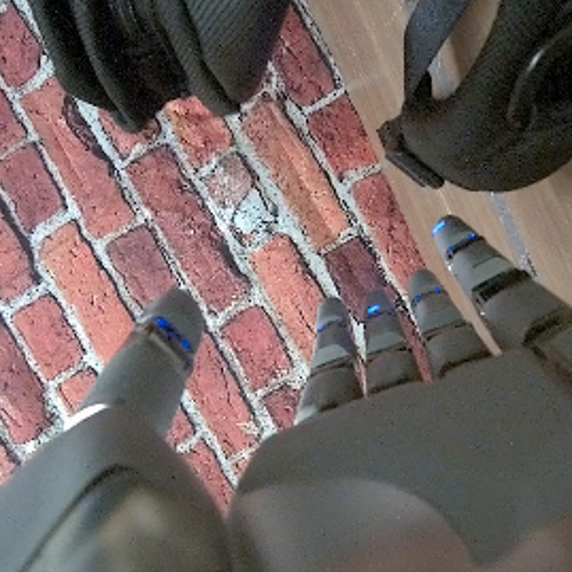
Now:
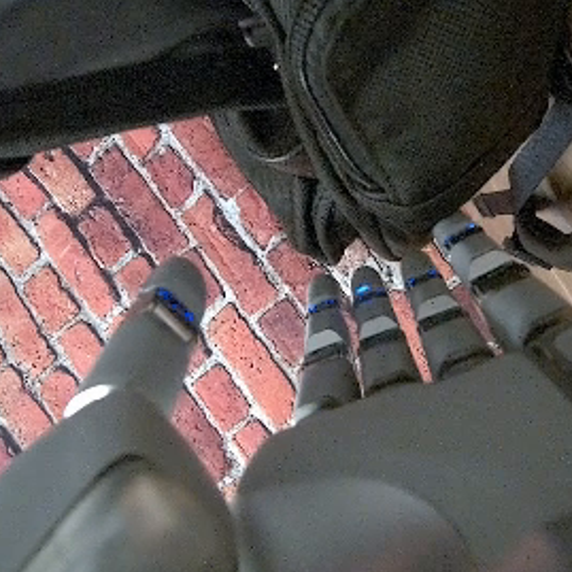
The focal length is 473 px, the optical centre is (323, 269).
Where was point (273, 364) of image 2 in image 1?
[119, 304]
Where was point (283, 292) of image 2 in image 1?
[142, 216]
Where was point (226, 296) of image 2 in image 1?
[68, 211]
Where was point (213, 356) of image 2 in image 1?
[43, 283]
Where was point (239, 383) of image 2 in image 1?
[73, 322]
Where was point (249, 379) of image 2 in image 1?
[87, 318]
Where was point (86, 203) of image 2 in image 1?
out of view
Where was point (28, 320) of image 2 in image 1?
out of view
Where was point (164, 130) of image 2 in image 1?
out of view
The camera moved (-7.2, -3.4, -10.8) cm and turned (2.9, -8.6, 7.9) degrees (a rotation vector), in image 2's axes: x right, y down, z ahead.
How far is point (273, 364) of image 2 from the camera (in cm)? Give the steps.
Same point in image 1: (119, 304)
Lens distortion: small, but non-square pixels can throw off triangulation
Estimated depth ≈ 68.8 cm
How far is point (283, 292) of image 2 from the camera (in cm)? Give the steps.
Same point in image 1: (142, 216)
Lens distortion: small
Without the rotation = (142, 216) rotated by (-2.9, 8.6, -7.9) degrees = (216, 261)
Shift in x = 216 - 283 = -67 px
Pixels from centre = 216 - 323 = -107 px
Depth = (focal length · move right - pixels from centre · move ahead) / shift = (473 · (-7.2) - (-107) · (-10.8)) / (-67) = (-3405.6 - 1155.6) / (-67) = -4561.2 / (-67) = 68.1 cm
